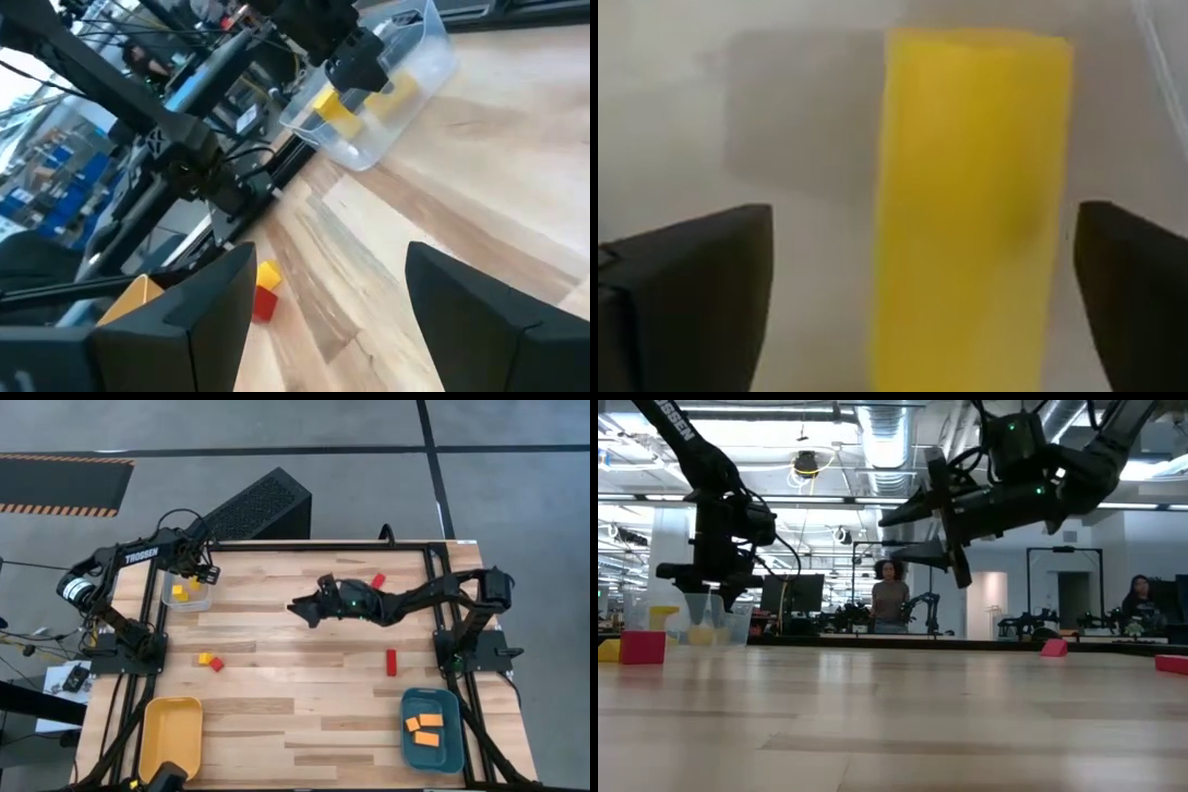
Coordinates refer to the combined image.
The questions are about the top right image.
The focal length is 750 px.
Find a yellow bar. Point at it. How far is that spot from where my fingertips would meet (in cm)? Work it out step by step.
Where the fingertips would meet: at (923, 239), depth ≈ 11.0 cm
Yellow bar: at (970, 222), depth ≈ 11.5 cm
Forward = object depth - fingertip depth = 11.5 - 11.0 = 0.5 cm
Right of the fingertips ≈ 0.8 cm
Down from the fingertips ≈ -0.2 cm
Distance = √(forward² + right² + down²) = √(0.5² + 0.8² + (-0.2)²) = 1.0 cm
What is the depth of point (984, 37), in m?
0.127
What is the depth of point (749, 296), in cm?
9.3
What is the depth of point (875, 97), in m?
0.145
